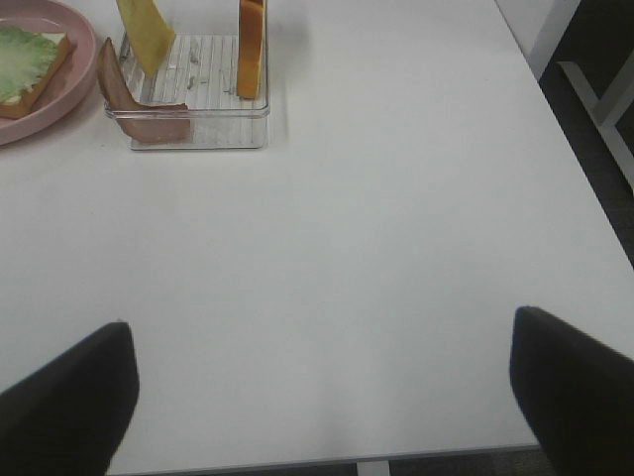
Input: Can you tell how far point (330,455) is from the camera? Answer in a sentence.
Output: It's roughly 30.6 cm from the lens.
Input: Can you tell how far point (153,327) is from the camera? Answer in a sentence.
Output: It's roughly 34.8 cm from the lens.
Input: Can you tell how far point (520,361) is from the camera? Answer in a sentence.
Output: It's roughly 11.6 cm from the lens.
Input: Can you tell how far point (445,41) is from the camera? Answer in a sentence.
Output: It's roughly 55.8 cm from the lens.
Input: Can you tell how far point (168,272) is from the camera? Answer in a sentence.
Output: It's roughly 37.3 cm from the lens.
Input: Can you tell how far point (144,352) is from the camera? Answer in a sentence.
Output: It's roughly 33.7 cm from the lens.
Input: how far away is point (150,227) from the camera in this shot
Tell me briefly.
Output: 39.5 cm from the camera.
